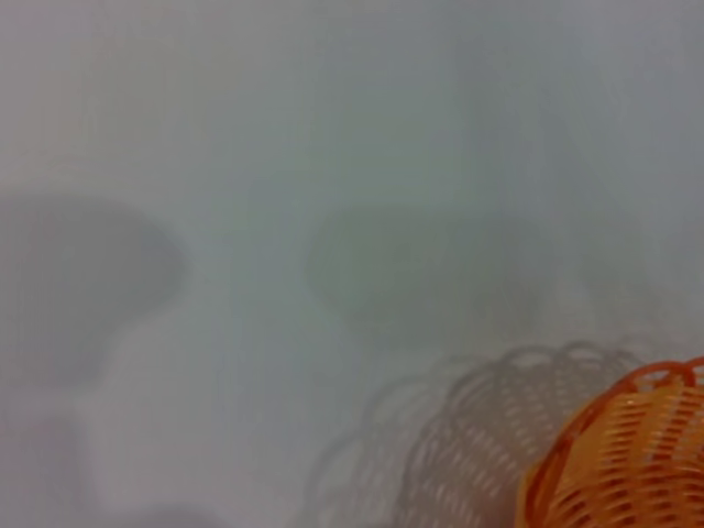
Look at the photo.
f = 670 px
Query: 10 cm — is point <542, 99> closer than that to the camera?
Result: No.
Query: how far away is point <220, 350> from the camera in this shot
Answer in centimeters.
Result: 19.1 cm.
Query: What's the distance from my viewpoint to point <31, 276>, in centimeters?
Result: 17.1 cm.
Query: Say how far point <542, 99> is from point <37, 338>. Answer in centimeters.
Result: 23.6 cm.
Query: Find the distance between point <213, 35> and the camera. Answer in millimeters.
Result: 222 mm.
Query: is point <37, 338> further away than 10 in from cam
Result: No.
